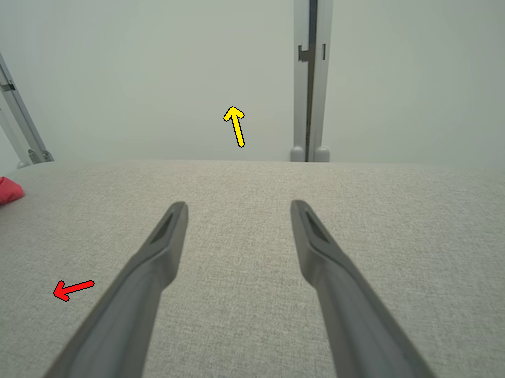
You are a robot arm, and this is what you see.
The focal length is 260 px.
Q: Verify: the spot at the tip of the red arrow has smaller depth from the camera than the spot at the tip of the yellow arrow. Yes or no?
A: yes
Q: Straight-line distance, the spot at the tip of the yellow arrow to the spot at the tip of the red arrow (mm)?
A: roughly 636 millimeters
